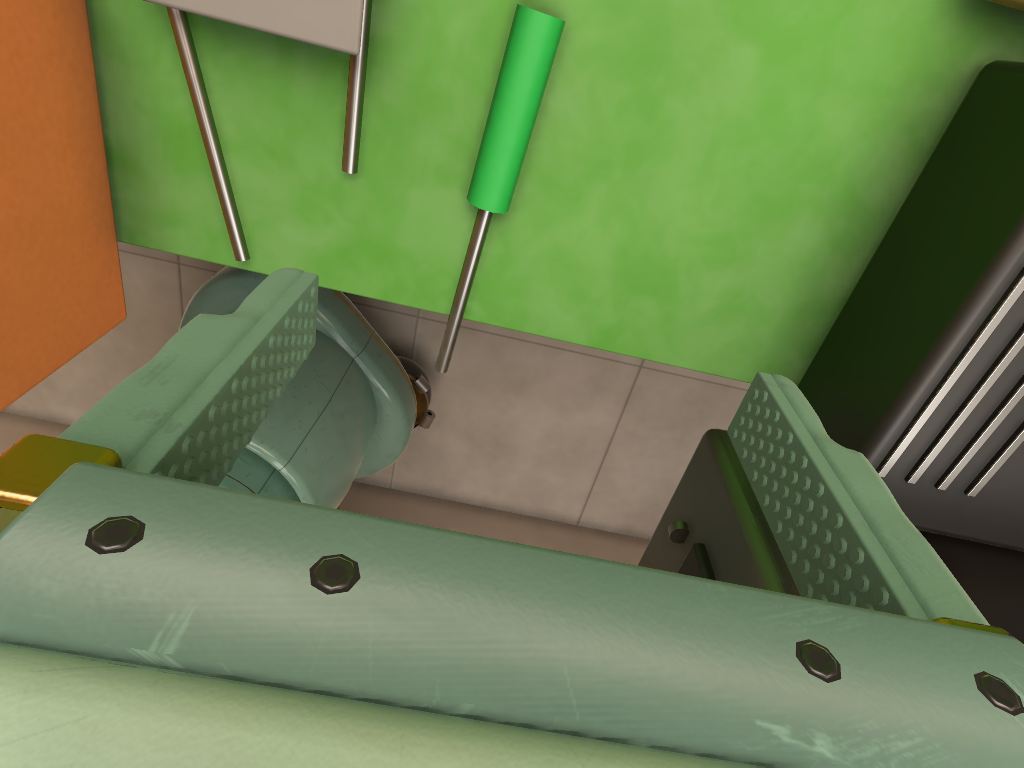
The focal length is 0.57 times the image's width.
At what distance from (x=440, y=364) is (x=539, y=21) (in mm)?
229

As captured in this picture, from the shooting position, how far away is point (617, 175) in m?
0.37

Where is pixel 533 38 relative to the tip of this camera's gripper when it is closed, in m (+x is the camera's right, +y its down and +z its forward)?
(0.006, -0.180, 0.170)

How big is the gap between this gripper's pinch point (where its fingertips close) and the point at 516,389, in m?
1.21

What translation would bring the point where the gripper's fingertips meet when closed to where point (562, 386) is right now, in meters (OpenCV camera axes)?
(0.109, 0.013, 1.199)

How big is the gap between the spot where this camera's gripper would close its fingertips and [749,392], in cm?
5.6

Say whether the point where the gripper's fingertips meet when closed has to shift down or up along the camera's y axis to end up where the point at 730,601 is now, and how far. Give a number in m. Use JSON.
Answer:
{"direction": "down", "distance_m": 0.031}

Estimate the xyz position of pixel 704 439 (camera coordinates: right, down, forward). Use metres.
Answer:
(0.149, 0.043, 0.462)

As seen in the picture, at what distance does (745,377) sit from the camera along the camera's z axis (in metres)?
0.45

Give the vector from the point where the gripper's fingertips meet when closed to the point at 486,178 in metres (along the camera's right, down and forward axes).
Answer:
(-0.022, -0.118, 0.211)

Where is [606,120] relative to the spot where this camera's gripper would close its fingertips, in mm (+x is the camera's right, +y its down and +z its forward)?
(50, -151, 203)

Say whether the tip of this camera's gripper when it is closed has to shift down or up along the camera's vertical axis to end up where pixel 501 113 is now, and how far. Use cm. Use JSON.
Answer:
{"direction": "up", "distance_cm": 15.0}

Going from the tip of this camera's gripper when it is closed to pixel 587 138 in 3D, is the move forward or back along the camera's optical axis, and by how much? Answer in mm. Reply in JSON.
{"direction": "forward", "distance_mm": 209}

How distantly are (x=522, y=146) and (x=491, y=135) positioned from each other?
0.02 m

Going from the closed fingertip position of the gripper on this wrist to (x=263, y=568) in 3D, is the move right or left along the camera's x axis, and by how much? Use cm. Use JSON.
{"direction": "left", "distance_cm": 3.0}

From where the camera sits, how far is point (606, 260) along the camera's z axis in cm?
40.2

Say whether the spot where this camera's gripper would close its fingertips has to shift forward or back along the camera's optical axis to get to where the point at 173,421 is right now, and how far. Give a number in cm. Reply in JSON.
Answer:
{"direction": "back", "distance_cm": 6.3}

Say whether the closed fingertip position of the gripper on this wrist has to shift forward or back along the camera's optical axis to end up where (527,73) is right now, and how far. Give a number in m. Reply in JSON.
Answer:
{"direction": "forward", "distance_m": 0.179}

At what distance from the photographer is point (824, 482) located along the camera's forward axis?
116mm
